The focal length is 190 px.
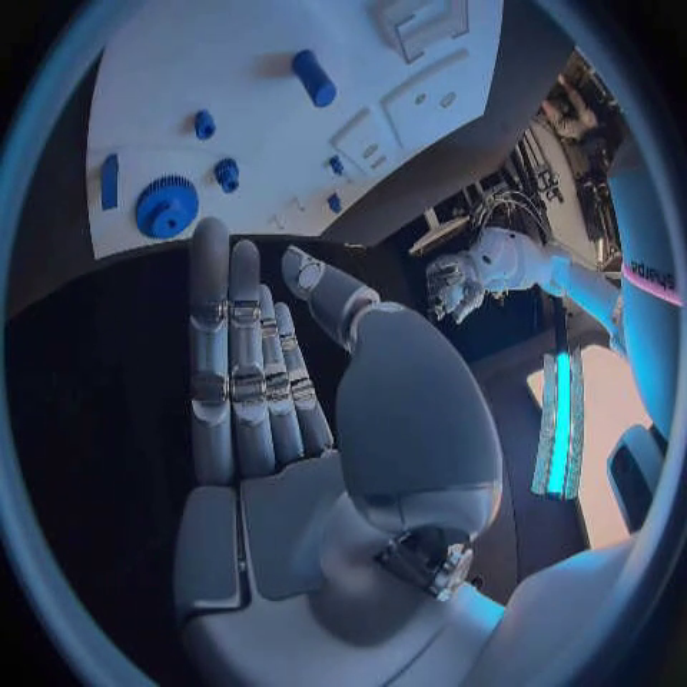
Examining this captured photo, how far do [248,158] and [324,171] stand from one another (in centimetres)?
11.3

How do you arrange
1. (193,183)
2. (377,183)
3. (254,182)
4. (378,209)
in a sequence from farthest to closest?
(378,209) → (377,183) → (254,182) → (193,183)

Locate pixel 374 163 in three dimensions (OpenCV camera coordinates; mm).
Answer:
(52, -212, 236)

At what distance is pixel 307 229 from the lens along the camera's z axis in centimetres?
35.4

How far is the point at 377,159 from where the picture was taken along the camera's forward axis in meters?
0.23

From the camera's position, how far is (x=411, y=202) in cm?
47.7

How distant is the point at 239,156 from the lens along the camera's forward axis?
130 mm

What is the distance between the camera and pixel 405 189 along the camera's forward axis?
1.253ft

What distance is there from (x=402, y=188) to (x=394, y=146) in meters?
0.17

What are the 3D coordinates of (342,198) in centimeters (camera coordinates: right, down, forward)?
(0.7, -20.8, 30.9)

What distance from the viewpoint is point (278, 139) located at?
13.5cm

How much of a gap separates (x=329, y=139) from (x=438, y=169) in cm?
31.5

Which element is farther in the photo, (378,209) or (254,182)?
(378,209)

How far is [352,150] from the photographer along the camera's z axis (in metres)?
0.19

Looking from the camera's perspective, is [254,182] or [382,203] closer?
[254,182]

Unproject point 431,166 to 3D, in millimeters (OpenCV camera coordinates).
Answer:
(192, -294, 310)

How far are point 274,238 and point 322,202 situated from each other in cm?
9.9

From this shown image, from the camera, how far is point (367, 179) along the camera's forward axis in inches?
11.13

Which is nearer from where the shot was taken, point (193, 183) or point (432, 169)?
point (193, 183)

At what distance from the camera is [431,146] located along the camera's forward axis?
0.24m

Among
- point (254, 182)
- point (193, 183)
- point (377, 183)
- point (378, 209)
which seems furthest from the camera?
point (378, 209)

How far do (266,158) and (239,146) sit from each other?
37 mm

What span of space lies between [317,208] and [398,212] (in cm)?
33.6
